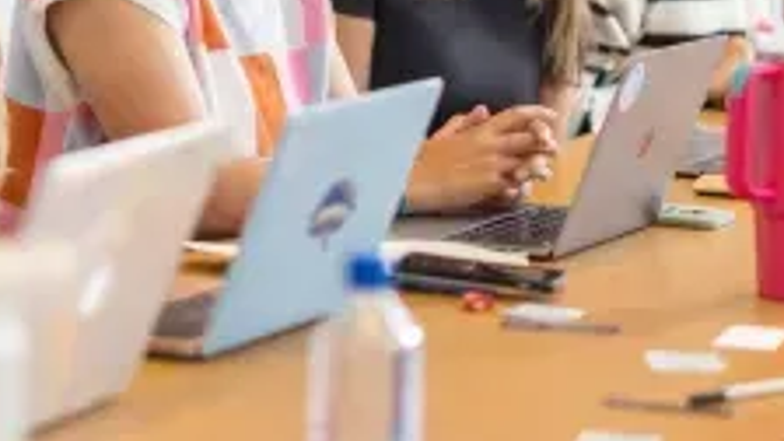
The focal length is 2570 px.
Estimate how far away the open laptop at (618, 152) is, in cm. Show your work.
Opposite edges: (504, 247), (720, 36)
Physical size ~ 29.9 cm
Size in pixels = sqrt((720 - 504)**2 + (247 - 36)**2) = 302 px
Distance = focal length * physical size / size in pixels = 2570 * 29.9 / 302 = 254.4 cm
